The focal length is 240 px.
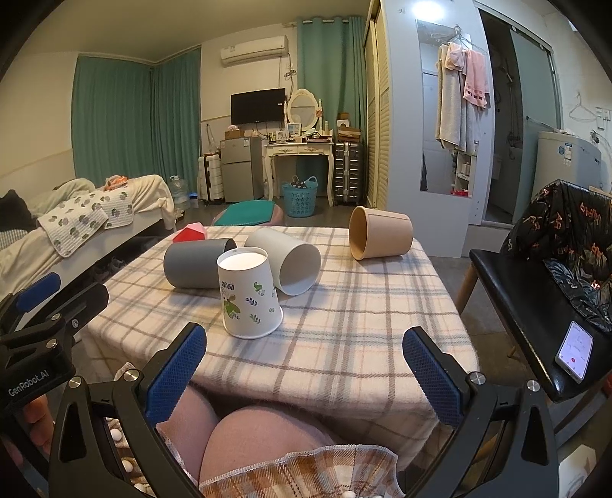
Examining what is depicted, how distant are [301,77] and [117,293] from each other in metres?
2.98

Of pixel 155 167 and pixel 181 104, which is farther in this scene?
pixel 155 167

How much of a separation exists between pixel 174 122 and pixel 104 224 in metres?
2.66

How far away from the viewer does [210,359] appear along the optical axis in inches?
8.26

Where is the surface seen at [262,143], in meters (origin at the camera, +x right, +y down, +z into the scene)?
(-0.537, -1.421, 2.674)

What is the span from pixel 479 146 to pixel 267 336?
1.60 meters

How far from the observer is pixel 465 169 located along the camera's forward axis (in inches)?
46.19

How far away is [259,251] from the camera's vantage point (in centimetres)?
24.9

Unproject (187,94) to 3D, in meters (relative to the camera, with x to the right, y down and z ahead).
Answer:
(-1.730, -2.386, 2.516)

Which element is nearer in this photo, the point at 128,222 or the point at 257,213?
the point at 257,213

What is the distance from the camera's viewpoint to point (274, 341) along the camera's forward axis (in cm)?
23.6

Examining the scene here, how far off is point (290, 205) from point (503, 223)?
1852 mm

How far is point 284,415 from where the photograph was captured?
177 mm

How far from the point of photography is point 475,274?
0.52 metres

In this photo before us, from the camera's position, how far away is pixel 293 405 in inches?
7.20

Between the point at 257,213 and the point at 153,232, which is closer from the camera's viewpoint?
the point at 257,213

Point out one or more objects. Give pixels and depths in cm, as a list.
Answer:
- counter (367, 325): 25.1 cm
- paper cup (249, 292): 22.1 cm

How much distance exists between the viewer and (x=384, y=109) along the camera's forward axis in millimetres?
1449
